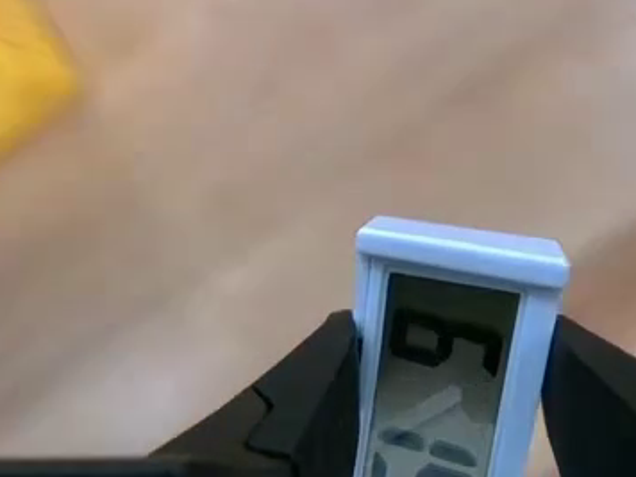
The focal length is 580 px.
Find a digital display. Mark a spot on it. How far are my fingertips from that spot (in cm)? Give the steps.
Where the fingertips would meet: pixel (449, 351), depth ~ 11.0 cm
Digital display: pixel (449, 318), depth ~ 9.6 cm
Forward = object depth - fingertip depth = 9.6 - 11.0 = -1.4 cm
Right of the fingertips ~ -0.1 cm
Down from the fingertips ~ -0.8 cm
Distance = sqrt(forward**2 + right**2 + down**2) = sqrt((-1.4)**2 + (-0.1)**2 + (-0.8)**2) = 1.6 cm
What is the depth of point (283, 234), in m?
0.204
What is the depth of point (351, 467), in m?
0.086
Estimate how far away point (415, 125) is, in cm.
19.2
